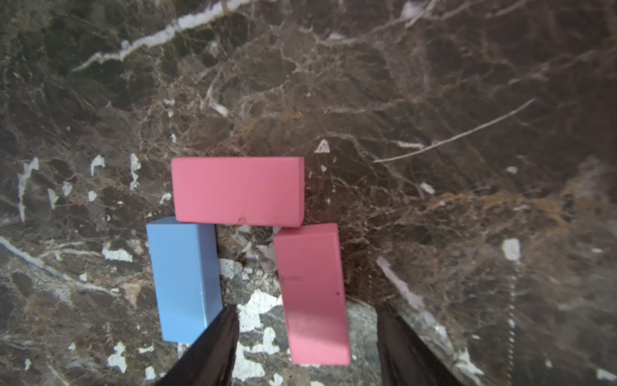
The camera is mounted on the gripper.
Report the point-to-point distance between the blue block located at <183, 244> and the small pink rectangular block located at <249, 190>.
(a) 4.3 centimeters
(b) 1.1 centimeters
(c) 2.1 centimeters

a

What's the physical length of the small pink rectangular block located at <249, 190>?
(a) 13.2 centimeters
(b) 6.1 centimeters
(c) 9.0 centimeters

b

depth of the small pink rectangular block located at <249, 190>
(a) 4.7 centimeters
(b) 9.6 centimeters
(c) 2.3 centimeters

b

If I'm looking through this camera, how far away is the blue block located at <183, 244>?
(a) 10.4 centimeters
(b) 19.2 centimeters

a

